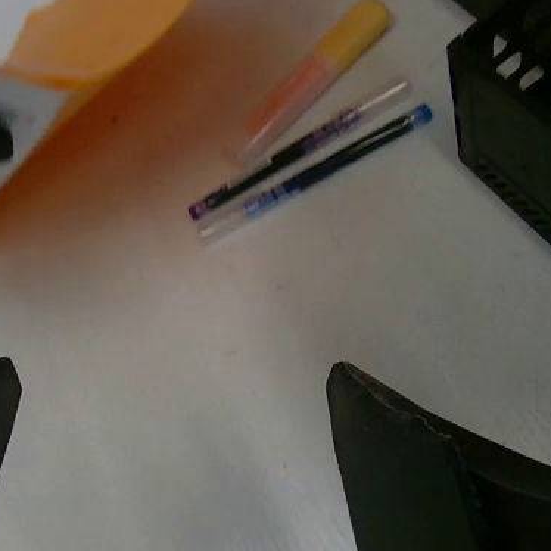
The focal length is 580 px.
If the purple pen at (394, 90) were turned to face toward the blue pen at (230, 218), which way would it face in the image, left or right? -> left
If the purple pen at (394, 90) were moved to the other side of the blue pen at (230, 218), which way would it travel in the picture, left or right? -> left
